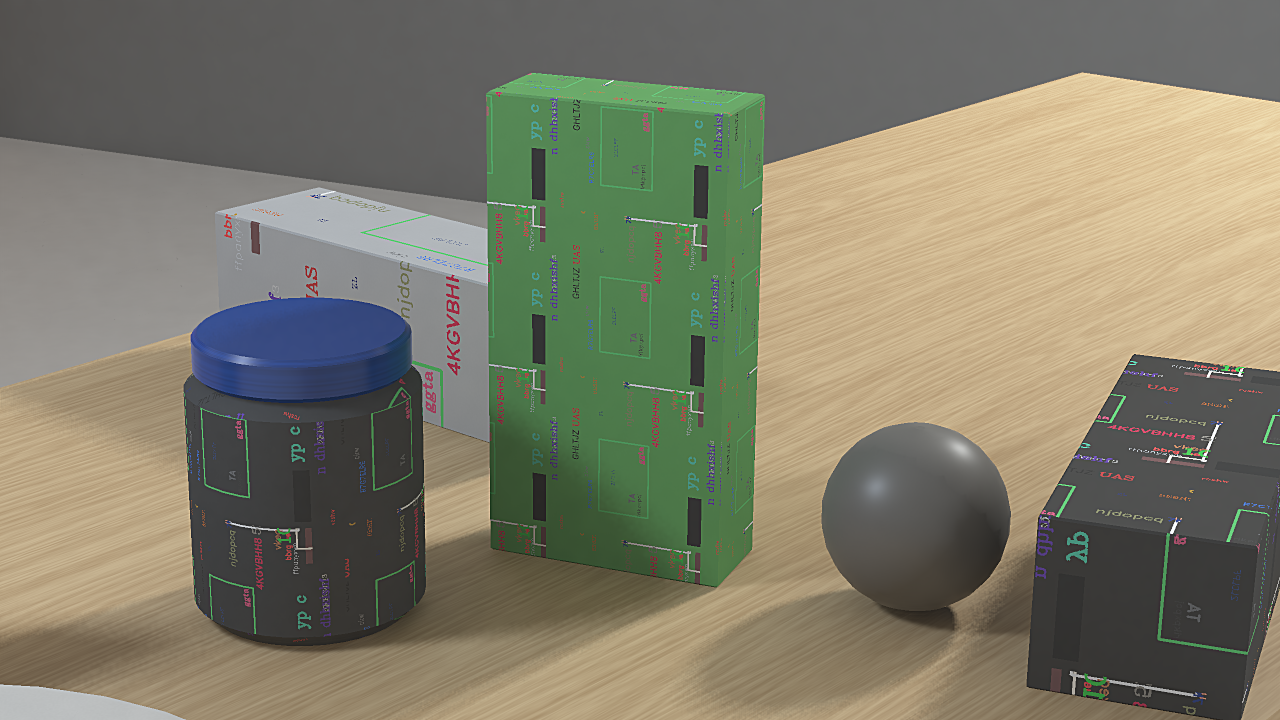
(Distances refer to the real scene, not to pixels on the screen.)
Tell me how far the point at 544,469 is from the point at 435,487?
0.09 meters

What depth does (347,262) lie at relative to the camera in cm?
101.9

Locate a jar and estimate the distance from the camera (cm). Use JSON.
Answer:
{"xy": [305, 470], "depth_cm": 77.0}

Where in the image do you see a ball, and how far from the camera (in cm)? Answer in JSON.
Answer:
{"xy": [916, 516], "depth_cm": 79.2}

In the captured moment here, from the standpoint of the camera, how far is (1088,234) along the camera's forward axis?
132.0cm

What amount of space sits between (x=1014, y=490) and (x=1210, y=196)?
1.727ft

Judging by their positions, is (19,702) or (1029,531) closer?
(19,702)

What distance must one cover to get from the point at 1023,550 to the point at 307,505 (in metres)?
0.28

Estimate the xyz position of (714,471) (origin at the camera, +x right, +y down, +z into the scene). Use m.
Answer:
(0.027, 0.040, 0.832)

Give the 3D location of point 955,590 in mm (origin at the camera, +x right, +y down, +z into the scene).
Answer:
(109, 80, 806)

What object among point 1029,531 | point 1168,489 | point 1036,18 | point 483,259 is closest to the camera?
point 1168,489

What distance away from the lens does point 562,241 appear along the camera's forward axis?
828 millimetres

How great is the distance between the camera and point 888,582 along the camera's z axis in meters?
0.80

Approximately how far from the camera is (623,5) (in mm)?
4446

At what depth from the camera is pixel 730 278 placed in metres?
0.81

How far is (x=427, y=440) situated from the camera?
989mm

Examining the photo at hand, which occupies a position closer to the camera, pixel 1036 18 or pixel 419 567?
pixel 419 567

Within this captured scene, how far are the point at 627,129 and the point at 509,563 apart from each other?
6.78 inches

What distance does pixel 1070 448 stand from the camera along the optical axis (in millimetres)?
989
